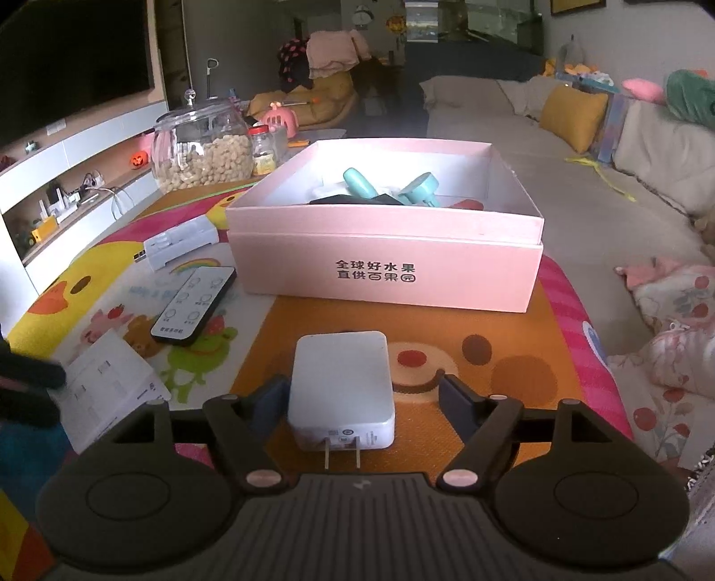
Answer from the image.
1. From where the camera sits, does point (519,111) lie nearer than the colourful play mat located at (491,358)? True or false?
False
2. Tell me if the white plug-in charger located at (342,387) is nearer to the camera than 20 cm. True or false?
True
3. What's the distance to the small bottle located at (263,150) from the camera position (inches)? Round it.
34 in
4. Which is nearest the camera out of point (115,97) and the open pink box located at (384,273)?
The open pink box located at (384,273)
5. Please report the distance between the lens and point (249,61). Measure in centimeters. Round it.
320 cm
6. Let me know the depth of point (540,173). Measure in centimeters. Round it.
68 cm
